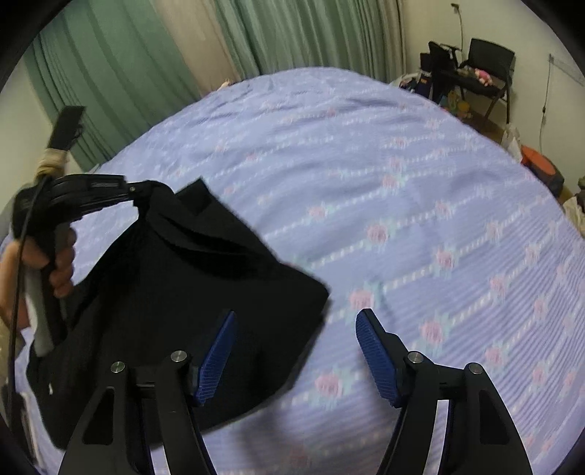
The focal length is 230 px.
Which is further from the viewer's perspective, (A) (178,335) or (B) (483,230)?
(B) (483,230)

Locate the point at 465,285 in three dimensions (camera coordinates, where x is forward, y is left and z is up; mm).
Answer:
(152, -148, -29)

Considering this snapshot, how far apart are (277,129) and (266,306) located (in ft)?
1.05

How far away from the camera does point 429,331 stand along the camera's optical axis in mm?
140

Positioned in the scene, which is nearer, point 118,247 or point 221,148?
point 118,247

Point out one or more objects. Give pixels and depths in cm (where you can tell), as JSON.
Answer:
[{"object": "black chair", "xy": [490, 61]}, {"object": "black pants", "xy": [190, 277], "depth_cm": 18.2}, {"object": "purple flowered bed", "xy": [402, 182], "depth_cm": 22.8}]

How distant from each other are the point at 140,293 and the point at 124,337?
4.7cm

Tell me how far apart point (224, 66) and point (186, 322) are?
1905mm

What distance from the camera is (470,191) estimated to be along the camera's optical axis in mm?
208

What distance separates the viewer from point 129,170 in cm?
45.9

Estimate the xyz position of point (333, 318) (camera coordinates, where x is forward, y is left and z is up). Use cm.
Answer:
(16.2, -2.9, -5.0)

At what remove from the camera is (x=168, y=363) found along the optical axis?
0.07 m

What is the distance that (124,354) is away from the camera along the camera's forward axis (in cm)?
14.3

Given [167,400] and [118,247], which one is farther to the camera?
[118,247]

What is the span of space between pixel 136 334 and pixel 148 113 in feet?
6.70

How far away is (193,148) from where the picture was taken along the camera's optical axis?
15.67 inches

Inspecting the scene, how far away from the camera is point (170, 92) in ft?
4.22

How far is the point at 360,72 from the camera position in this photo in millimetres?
1494
